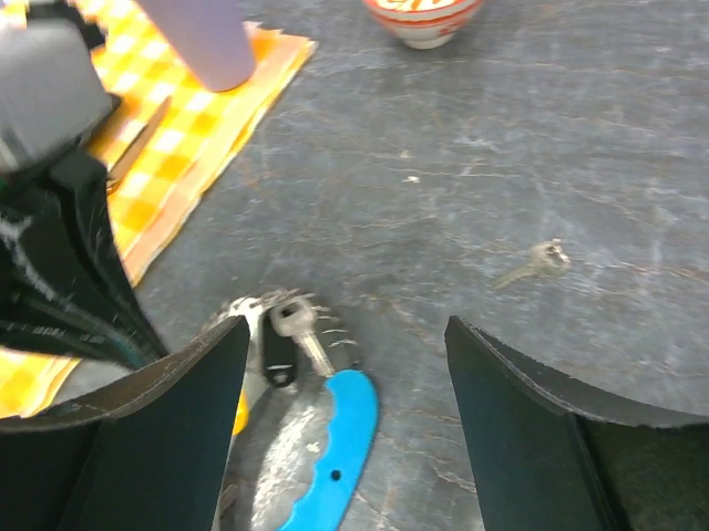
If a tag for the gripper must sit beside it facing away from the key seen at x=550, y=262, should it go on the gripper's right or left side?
Left.
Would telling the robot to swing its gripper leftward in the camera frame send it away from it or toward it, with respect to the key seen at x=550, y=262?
Away from it.
